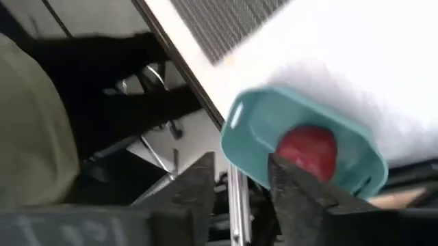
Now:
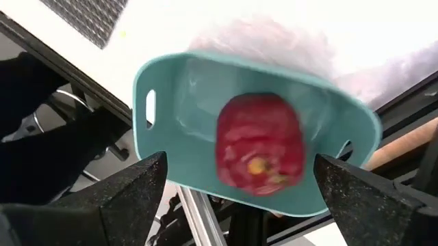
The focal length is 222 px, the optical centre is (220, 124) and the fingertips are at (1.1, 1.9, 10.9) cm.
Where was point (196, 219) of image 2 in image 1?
[235, 192]
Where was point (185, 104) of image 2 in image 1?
[258, 117]
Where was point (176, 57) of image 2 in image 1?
[267, 91]
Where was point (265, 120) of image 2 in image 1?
[314, 148]
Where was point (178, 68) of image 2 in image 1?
[261, 94]
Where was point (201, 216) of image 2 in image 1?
[239, 191]
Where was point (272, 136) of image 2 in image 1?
[314, 159]
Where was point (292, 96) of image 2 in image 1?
[341, 136]
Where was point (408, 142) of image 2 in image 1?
[415, 198]
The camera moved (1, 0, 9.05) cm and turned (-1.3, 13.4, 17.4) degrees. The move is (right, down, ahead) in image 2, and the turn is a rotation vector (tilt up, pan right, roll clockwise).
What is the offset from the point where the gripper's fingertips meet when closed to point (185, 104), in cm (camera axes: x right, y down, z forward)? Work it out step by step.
Same point in image 1: (258, 117)
Lens distortion: small
With the camera's turn undone = (258, 117) rotated by (1.3, -13.4, -17.4) degrees = (202, 109)
Shift in x = 202 − 185 = 17 px
Pixels from centre = 202 − 220 = -18 px
Depth = (focal length × move right − pixels from centre × move ahead) / shift = (222 × 1 − (-18) × 9.05) / 17 = (222 − (-162.9)) / 17 = 384.9 / 17 = 22.6 cm
Right of the camera = (x − centre x) × depth / focal length = (185 − 220) × 22.6 / 222 = -3.6 cm
Down from the camera = (y − centre y) × depth / focal length = (104 − 124) × 22.6 / 222 = -2.0 cm
From the fingertips = (right, down, depth) − fingertips = (-3.6, -2.0, 22.6) − (1.1, 1.9, 10.9) = (-4.7, -3.9, 11.7) cm
Between the fingers? no
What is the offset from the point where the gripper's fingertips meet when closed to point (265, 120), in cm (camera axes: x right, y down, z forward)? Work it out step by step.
Same point in image 1: (314, 148)
Lens distortion: small
With the camera's turn undone = (314, 148) rotated by (1.3, -13.4, -17.4) degrees = (260, 122)
Shift in x = 260 − 265 = -5 px, too small to triangulate
Estimated depth ≈ 16.0 cm
Right of the camera = (x − centre x) × depth / focal length = (265 − 220) × 16.0 / 222 = 3.2 cm
Down from the camera = (y − centre y) × depth / focal length = (120 − 124) × 16.0 / 222 = -0.3 cm
From the fingertips = (right, down, depth) − fingertips = (3.2, -0.3, 16.0) − (1.1, 1.9, 10.9) = (2.1, -2.2, 5.1) cm
Between the fingers? no
